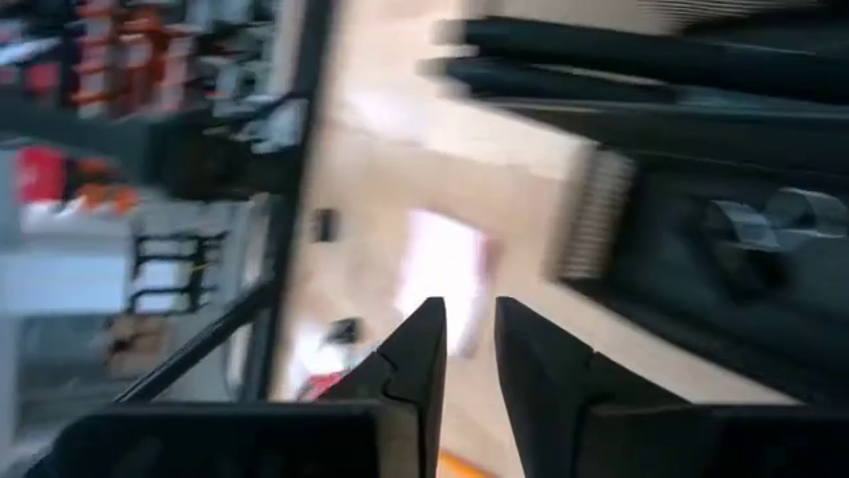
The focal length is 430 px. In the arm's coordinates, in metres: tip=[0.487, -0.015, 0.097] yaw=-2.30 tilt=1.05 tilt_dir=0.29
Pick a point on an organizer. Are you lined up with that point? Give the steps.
Organizer: pixel (718, 252)
Going straight down, the gripper lands at: (664, 307)
Error right in the image ≈ 0.019 m
Error up in the image ≈ 0.019 m
Image right, in the arm's axes = (cos(yaw), sin(yaw)) = (cos(-2.30), sin(-2.30)) = (-0.666, -0.746)
Image up, in the arm's axes = (-sin(yaw), cos(yaw)) = (0.746, -0.666)
Move = error right · image right + error up · image up = 0.019 · (-0.666, -0.746) + 0.019 · (0.746, -0.666) = (0.002, -0.027) m
Target = tip + move = (0.487, -0.015) + (0.002, -0.027) = (0.489, -0.042) m
Distance to move = √(0.002² + (-0.027)²) = 0.027 m
Lined up (within 0.02 m)? 0.027 ≥ 0.02, so no
